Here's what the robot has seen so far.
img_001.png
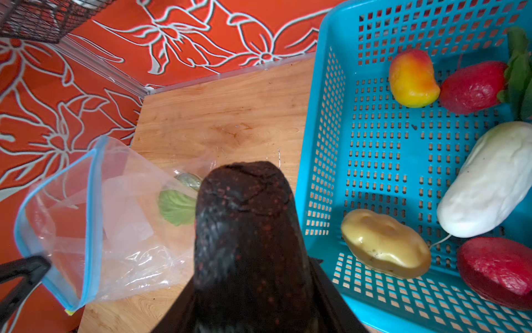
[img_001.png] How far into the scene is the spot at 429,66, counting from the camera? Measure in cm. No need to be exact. 25
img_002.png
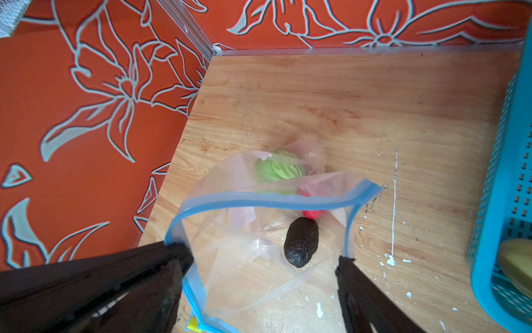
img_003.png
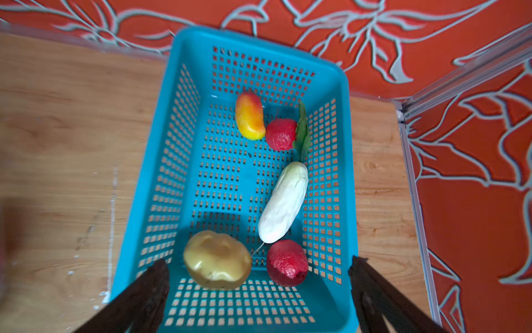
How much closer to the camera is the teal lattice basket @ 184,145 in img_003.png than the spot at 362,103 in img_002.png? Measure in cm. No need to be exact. 9
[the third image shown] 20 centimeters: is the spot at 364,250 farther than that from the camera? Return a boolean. True
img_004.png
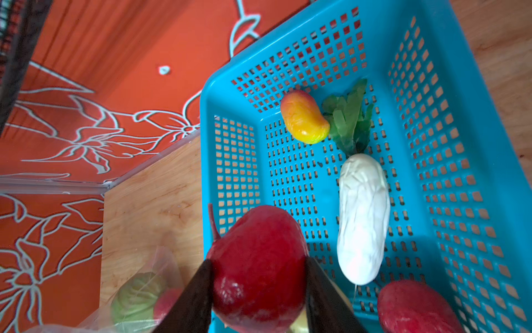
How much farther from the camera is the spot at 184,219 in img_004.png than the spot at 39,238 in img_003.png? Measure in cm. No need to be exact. 17
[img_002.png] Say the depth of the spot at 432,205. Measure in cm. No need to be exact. 29
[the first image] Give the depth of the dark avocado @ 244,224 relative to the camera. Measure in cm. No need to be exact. 6
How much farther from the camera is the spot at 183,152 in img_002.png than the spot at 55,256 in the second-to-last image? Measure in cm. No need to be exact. 30
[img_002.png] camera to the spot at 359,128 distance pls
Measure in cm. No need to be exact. 37
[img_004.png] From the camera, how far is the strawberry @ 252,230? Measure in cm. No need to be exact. 9
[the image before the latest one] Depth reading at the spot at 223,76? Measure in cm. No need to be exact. 32
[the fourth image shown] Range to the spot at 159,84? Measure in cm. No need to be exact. 32
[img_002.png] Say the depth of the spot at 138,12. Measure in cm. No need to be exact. 46
